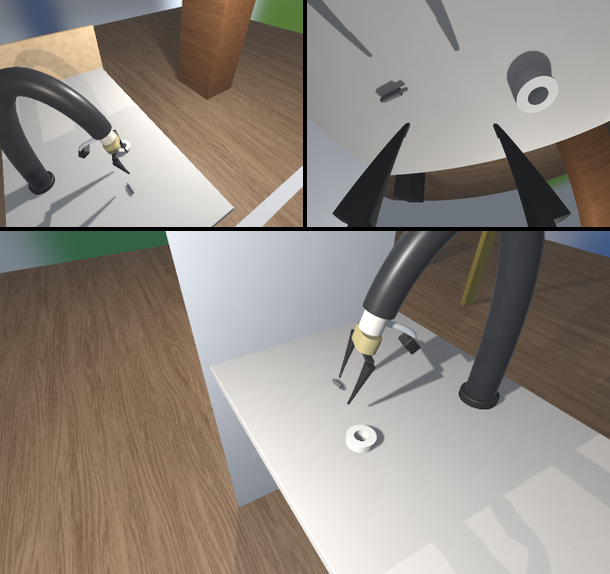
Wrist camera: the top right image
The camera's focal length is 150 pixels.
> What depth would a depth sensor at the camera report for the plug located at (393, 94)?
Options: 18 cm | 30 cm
18 cm
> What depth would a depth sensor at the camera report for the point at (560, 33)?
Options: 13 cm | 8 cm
13 cm
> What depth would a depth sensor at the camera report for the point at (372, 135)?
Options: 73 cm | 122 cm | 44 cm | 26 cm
26 cm
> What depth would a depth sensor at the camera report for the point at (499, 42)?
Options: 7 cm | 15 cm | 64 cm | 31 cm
15 cm
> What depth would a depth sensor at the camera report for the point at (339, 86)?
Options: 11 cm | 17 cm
17 cm
